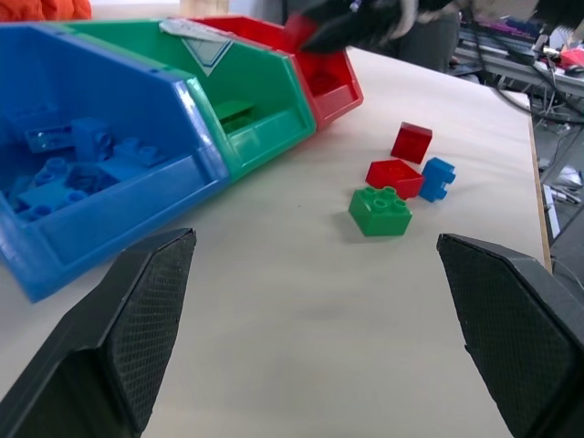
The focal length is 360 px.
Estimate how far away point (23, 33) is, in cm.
24.0
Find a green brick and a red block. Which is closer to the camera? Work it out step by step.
Green brick: pixel (380, 213), depth ≈ 24.1 cm
Red block: pixel (394, 173), depth ≈ 28.9 cm
Depths: 24.1 < 28.9
Closer: green brick
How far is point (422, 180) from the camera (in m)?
0.29
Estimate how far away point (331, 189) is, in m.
0.30
